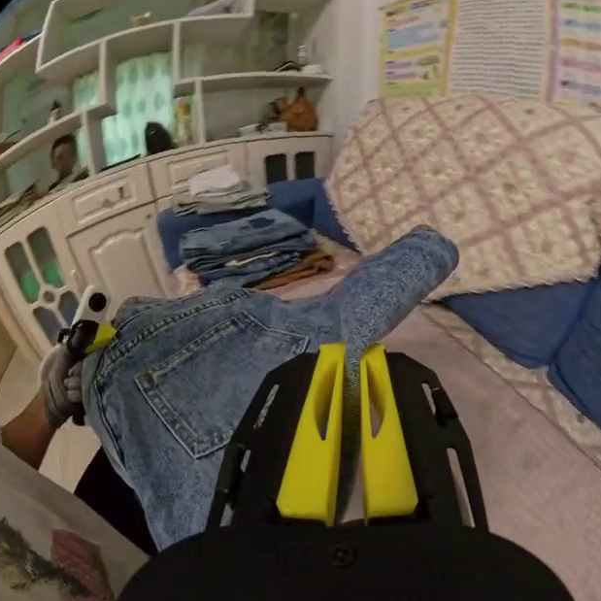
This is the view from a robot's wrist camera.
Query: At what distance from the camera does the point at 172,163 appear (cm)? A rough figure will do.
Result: ~175 cm.
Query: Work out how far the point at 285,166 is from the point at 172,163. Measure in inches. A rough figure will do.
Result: ~33 in.
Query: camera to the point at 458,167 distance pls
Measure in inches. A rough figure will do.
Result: ~33 in.
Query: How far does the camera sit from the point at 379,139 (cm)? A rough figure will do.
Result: ~123 cm.
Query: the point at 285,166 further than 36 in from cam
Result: Yes.
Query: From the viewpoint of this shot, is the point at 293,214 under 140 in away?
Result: Yes.
